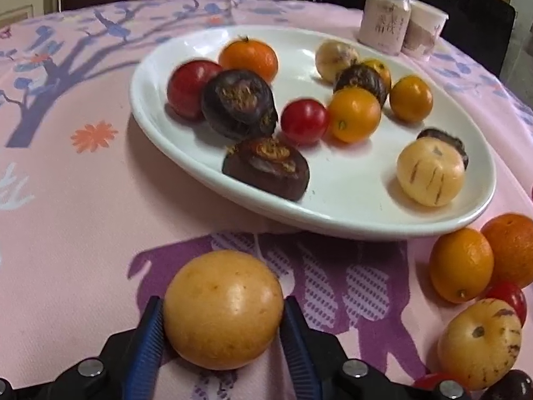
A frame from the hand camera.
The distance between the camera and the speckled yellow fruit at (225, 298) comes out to 104 mm.
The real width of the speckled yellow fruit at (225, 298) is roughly 41 mm.
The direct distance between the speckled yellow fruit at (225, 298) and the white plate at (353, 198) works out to 103 mm.
